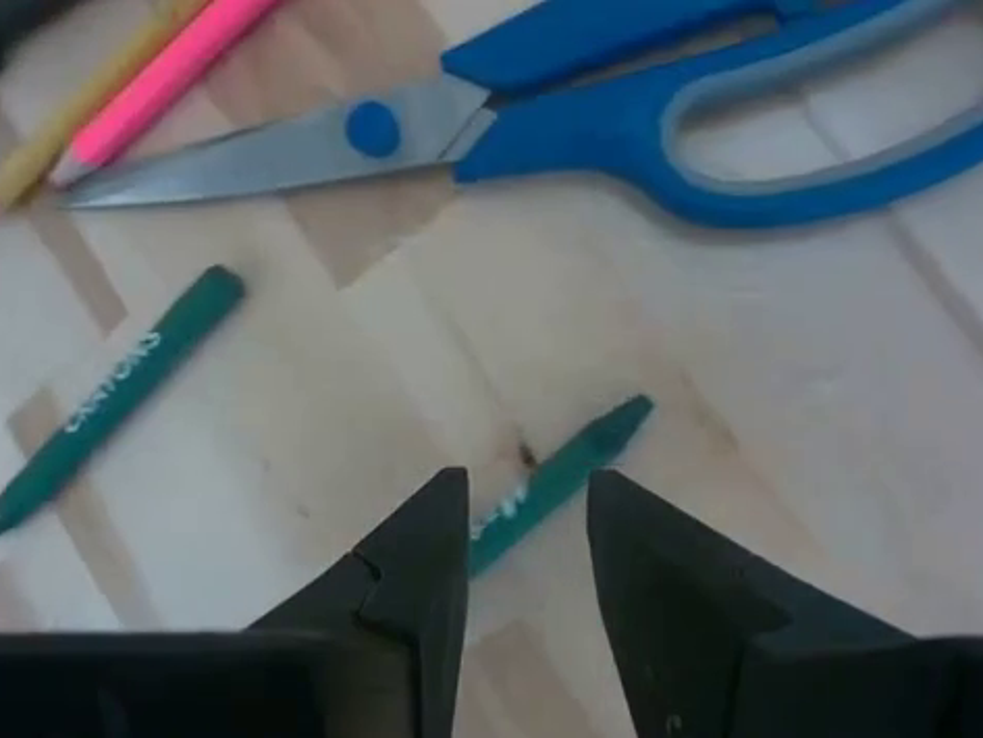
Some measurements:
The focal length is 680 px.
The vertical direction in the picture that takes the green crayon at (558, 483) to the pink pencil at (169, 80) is up.
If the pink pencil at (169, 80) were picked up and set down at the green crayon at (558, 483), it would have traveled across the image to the right.
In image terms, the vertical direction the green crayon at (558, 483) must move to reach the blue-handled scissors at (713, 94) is up.
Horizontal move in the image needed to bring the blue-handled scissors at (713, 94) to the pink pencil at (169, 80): left.
